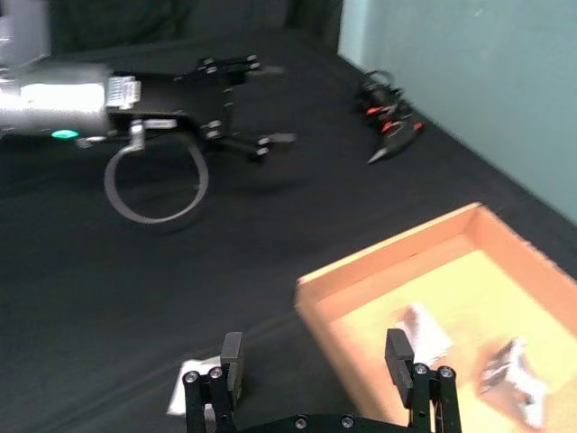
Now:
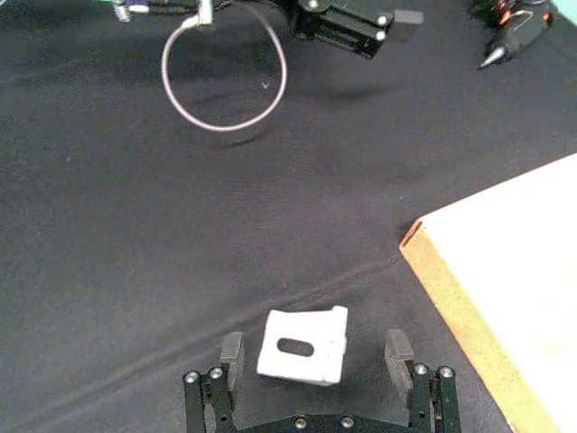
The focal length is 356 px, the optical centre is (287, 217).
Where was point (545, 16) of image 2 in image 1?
[416, 125]
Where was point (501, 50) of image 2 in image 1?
[383, 150]
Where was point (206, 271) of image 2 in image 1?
[141, 333]
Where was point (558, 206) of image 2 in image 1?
[428, 262]
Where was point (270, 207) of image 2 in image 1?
[198, 279]
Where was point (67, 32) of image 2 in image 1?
[44, 153]
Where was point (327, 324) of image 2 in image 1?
hidden
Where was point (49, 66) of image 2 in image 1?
[26, 179]
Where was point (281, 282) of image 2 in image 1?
[204, 337]
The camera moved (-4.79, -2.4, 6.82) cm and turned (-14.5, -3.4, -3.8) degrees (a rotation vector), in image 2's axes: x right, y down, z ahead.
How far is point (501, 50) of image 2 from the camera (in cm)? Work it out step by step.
Match in image 1: (383, 150)
Lens distortion: small
Corrected for the turn = (383, 150) rotated by (14.5, 3.4, 3.8) degrees = (423, 56)
Shift in x = 423 − 501 = -78 px
Pixels from centre = 423 − 287 = 136 px
Depth = (focal length × move right − pixels from centre × move ahead) ÷ shift = (356 × (-4.79) − 136 × 6.82) ÷ (-78) = (-1705.24 − 927.52) ÷ (-78) = -2632.76 ÷ (-78) = 33.8 cm
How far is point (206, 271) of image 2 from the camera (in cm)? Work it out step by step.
Match in image 1: (141, 333)
Lens distortion: small
Corrected for the turn = (141, 333) rotated by (14.5, 3.4, 3.8) degrees = (167, 229)
Shift in y = 229 − 271 = -42 px
Pixels from centre = 229 − 217 = 12 px
Depth = (focal length × move down − pixels from centre × move ahead) ÷ shift = (356 × (-2.4) − 12 × 6.82) ÷ (-42) = (-854.4 − 81.84) ÷ (-42) = -936.24 ÷ (-42) = 22.3 cm
